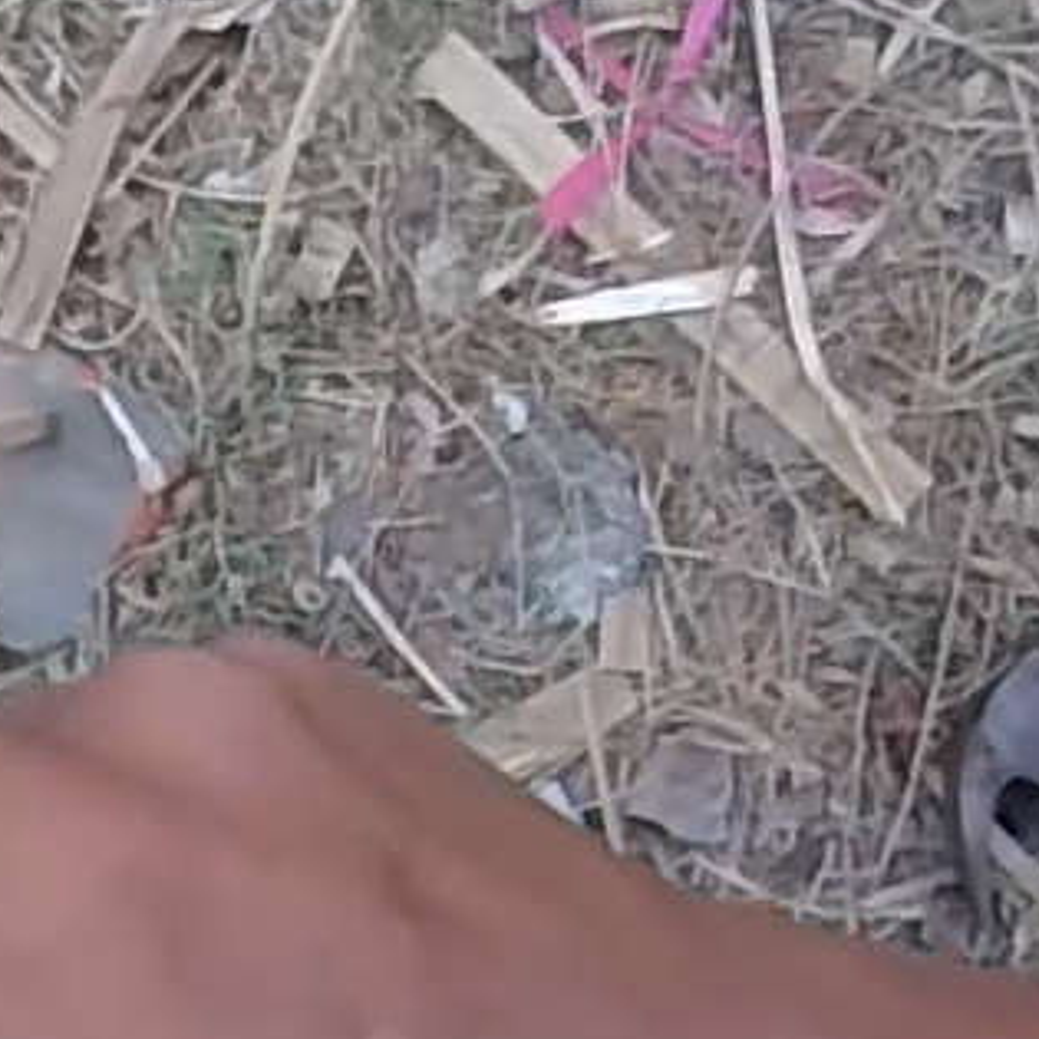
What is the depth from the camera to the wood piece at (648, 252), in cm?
51.7
